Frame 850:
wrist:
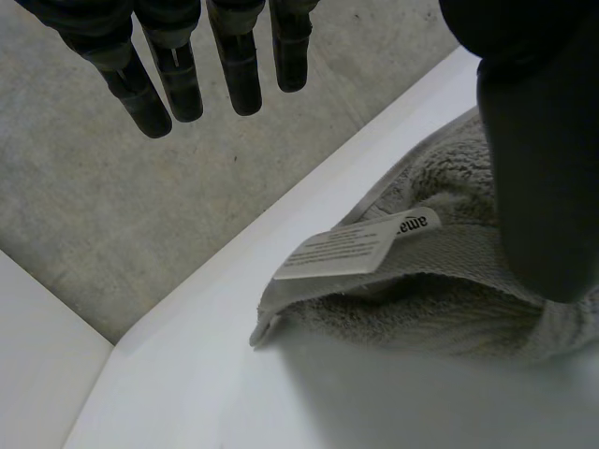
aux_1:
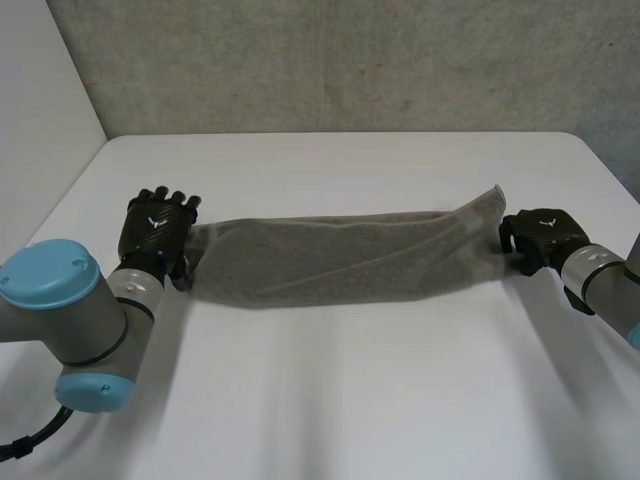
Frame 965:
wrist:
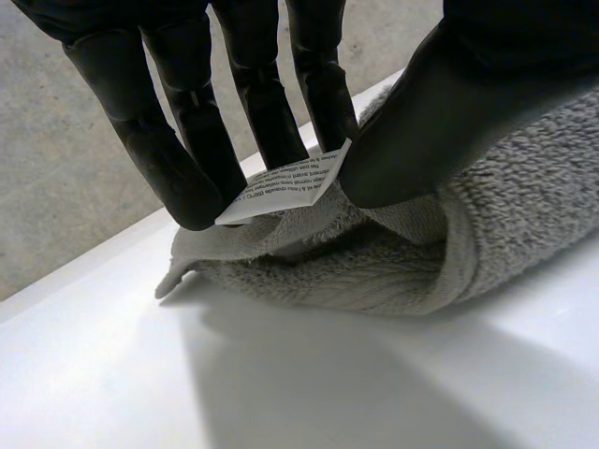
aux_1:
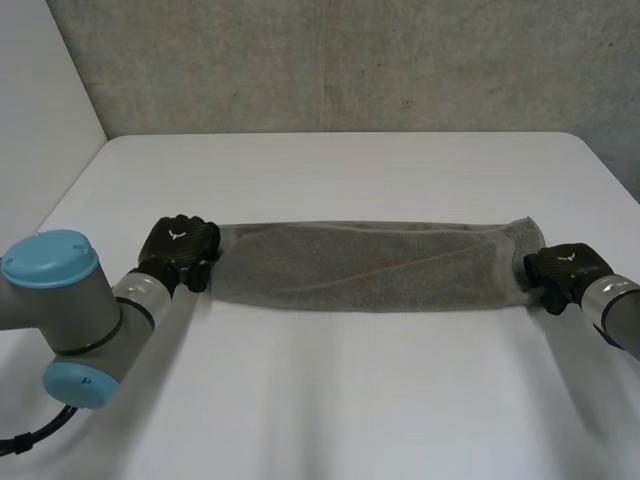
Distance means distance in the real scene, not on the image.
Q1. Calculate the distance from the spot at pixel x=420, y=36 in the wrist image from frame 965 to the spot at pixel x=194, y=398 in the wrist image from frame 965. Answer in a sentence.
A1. The spot at pixel x=420, y=36 in the wrist image from frame 965 and the spot at pixel x=194, y=398 in the wrist image from frame 965 sit about 31.0 inches from each other.

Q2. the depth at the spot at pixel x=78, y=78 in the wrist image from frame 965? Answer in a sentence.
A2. From the lens, the spot at pixel x=78, y=78 in the wrist image from frame 965 is about 20.1 inches away.

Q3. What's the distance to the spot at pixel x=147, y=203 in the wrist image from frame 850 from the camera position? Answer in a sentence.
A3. The estimated depth of the spot at pixel x=147, y=203 in the wrist image from frame 850 from the camera is 23.2 inches.

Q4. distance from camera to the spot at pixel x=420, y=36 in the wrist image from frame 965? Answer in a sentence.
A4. The spot at pixel x=420, y=36 in the wrist image from frame 965 lies at roughly 28.7 inches from the camera.

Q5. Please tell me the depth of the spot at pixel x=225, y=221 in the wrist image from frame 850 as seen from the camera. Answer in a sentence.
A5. The spot at pixel x=225, y=221 in the wrist image from frame 850 lies at roughly 24.5 inches from the camera.

